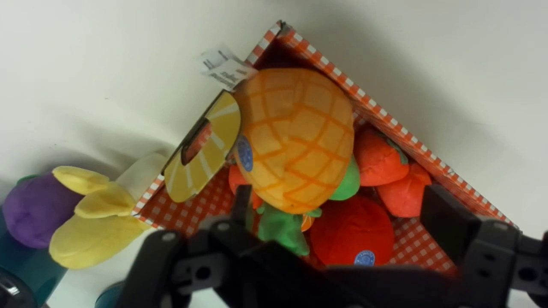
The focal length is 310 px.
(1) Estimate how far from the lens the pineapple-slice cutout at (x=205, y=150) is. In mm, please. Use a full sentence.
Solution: Seen from the camera, the pineapple-slice cutout at (x=205, y=150) lies at a depth of 186 mm.
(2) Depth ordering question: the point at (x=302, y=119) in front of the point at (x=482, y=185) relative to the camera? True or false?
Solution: True
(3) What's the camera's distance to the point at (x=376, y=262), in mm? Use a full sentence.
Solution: From the viewpoint of this photo, the point at (x=376, y=262) is 291 mm away.
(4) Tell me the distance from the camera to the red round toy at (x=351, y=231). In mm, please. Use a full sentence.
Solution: The depth of the red round toy at (x=351, y=231) is 292 mm.
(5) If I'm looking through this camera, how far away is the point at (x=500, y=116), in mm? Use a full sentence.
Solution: The point at (x=500, y=116) lies at roughly 316 mm from the camera.
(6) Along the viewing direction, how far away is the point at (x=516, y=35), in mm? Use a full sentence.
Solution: The distance between the lens and the point at (x=516, y=35) is 277 mm.
